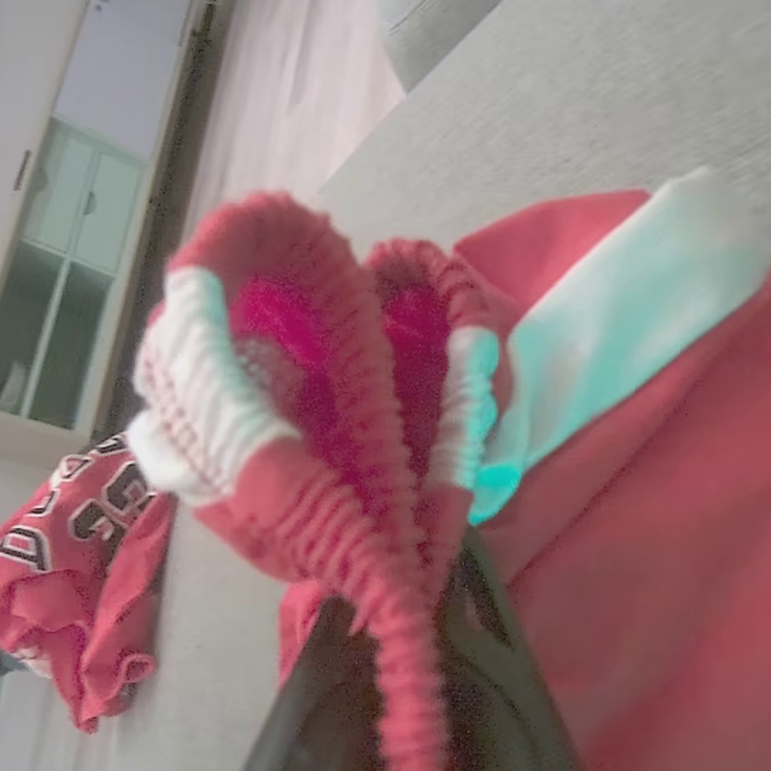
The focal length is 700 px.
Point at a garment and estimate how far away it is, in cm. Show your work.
Location: (63, 572)
Edges: (24, 504), (151, 633)
Size in pixels = sqrt((151 - 24)^2 + (633 - 504)^2) = 181 px
Actual size ≈ 12.1 cm
Distance = focal length * actual size / size in pixels = 700 * 12.1 / 181 = 46.8 cm
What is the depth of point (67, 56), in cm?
225.1
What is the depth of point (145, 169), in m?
2.368
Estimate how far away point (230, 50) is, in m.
2.576
